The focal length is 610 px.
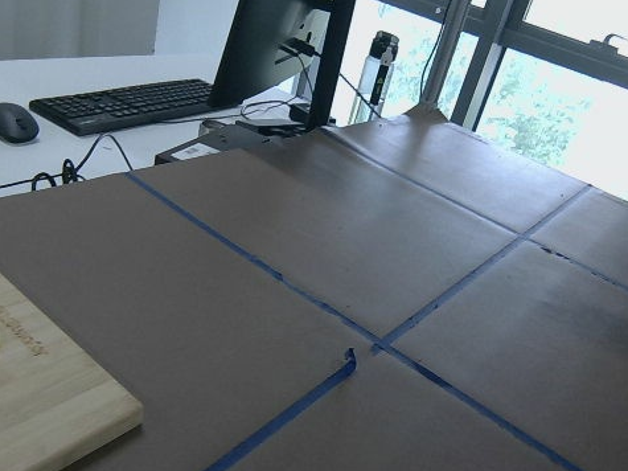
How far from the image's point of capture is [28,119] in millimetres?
1043

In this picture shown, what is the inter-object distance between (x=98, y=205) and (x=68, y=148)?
15.50 inches

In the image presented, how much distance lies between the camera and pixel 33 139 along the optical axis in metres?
1.034

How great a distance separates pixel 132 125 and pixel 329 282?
2.211 feet

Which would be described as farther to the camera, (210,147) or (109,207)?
(210,147)

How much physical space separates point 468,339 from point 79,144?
749mm

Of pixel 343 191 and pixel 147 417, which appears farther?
pixel 343 191

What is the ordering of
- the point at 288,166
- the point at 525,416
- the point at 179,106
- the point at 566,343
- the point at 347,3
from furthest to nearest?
the point at 179,106 > the point at 347,3 > the point at 288,166 > the point at 566,343 > the point at 525,416

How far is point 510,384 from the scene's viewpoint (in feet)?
1.907

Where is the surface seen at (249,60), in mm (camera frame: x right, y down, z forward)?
(-101, -275, 976)

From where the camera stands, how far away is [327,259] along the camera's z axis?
27.88 inches

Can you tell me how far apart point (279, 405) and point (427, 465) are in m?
0.124

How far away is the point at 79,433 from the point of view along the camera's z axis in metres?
0.401

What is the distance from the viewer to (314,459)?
44.7 centimetres

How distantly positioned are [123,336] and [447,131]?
0.947 meters

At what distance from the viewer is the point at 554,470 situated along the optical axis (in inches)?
19.38

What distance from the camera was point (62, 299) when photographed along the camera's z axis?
542mm

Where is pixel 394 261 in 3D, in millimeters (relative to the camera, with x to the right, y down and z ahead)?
(98, 31, 743)

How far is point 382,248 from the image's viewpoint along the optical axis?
0.767m

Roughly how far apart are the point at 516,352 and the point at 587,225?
46.3 cm

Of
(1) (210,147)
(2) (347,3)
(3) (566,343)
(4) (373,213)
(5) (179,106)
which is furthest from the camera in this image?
(5) (179,106)

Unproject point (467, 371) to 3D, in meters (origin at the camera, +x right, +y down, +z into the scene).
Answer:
(0.147, 0.130, 0.584)

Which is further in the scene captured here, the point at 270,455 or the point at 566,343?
the point at 566,343
